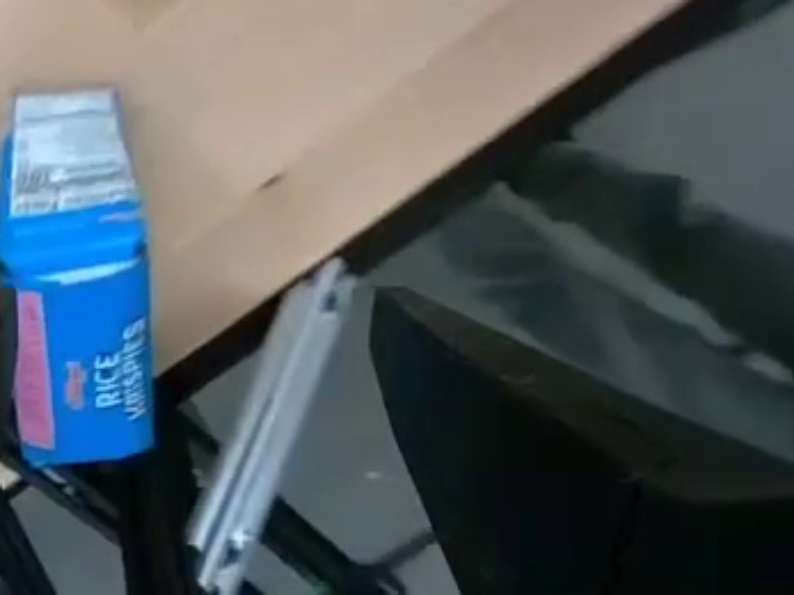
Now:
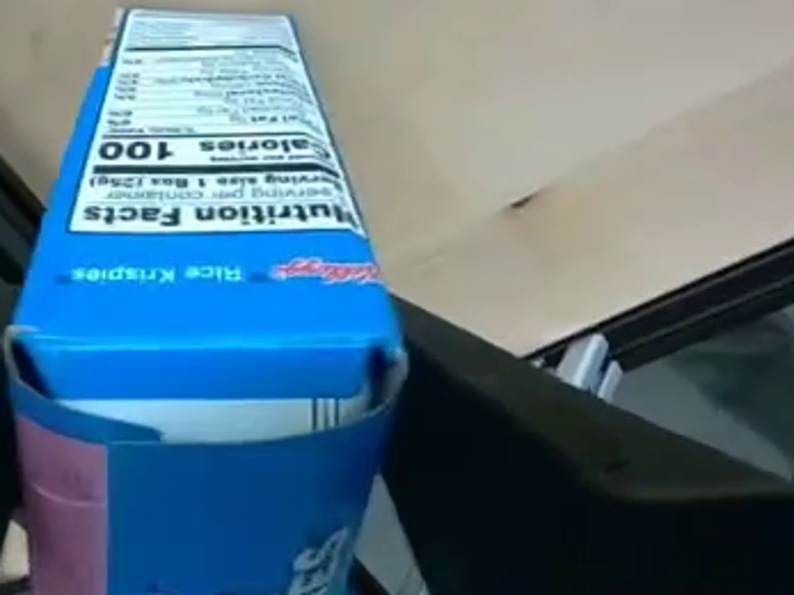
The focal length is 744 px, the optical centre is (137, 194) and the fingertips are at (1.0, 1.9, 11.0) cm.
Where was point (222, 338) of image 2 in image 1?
[81, 250]
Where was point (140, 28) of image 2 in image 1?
[25, 107]
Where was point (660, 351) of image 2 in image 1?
[382, 257]
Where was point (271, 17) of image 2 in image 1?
[101, 90]
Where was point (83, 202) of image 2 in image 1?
[13, 204]
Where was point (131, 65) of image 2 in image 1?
[23, 130]
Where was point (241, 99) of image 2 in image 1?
[80, 145]
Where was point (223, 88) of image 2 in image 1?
[71, 139]
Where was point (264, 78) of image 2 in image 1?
[92, 132]
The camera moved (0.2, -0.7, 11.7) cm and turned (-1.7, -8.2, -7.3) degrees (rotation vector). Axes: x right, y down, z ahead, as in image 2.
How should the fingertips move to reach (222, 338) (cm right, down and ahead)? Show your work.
Match in image 1: (81, 250)
Lens distortion: small
Corrected for the turn = (81, 250) rotated by (1.7, 8.2, 7.3) degrees = (182, 227)
Parallax in y = 227 - 338 = -111 px
Pixels from centre = 227 - 194 = 33 px
Depth = (focal length * move down - pixels from centre * move ahead) / parallax = (744 * (-0.7) - 33 * 11.7) / (-111) = (-520.8 - 386.1) / (-111) = -906.9 / (-111) = 8.2 cm
Right of the camera = (x - centre x) * depth / focal length = (222 - 137) * 8.2 / 744 = 0.9 cm
Down from the camera = (y - centre y) * depth / focal length = (338 - 194) * 8.2 / 744 = 1.6 cm
From the fingertips = (right, down, depth) - fingertips = (0.9, 1.6, 8.2) - (1.0, 1.9, 11.0) = (-0.1, -0.3, -2.8) cm
Would closing now pinch that exact spot? maybe
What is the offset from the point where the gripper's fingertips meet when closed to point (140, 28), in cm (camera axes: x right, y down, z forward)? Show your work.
Match in image 1: (25, 107)
Lens distortion: small
Corrected for the turn = (25, 107) rotated by (1.7, 8.2, 7.3) degrees = (145, 79)
Parallax in y = 79 - 28 = 51 px
Pixels from centre = 79 - 194 = -115 px
Depth = (focal length * move down - pixels from centre * move ahead) / parallax = (744 * (-0.7) - (-115) * 11.7) / 51 = (-520.8 - (-1345.5)) / 51 = 824.7 / 51 = 16.2 cm
Right of the camera = (x - centre x) * depth / focal length = (140 - 137) * 16.2 / 744 = 0.1 cm
Down from the camera = (y - centre y) * depth / focal length = (28 - 194) * 16.2 / 744 = -3.6 cm
From the fingertips = (right, down, depth) - fingertips = (0.1, -3.6, 16.2) - (1.0, 1.9, 11.0) = (-0.9, -5.5, 5.2) cm
Would closing now pinch that exact spot? no
